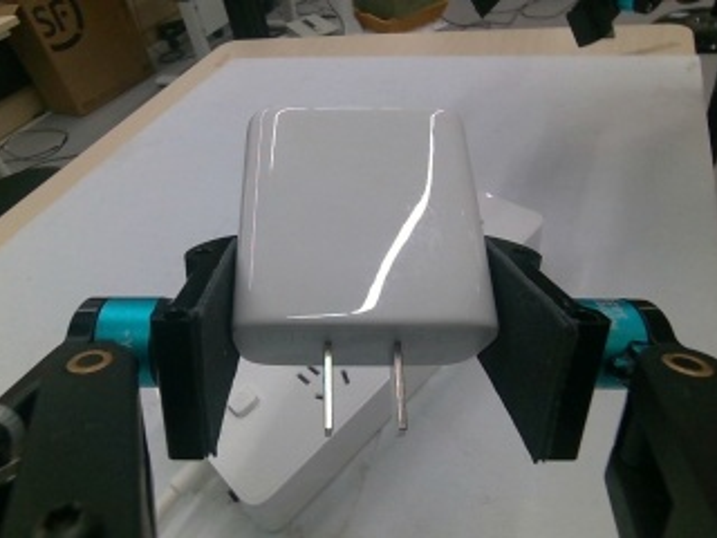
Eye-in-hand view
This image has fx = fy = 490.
the camera and the spot at 45,350 more than 9 inches apart? (Y/N) Y.
Between the spot at 460,476 and the spot at 5,124, which is nearer the lens? The spot at 460,476, I think.
Of the spot at 341,402 and the spot at 308,41, which sits deeper in the scene? Probably the spot at 308,41.
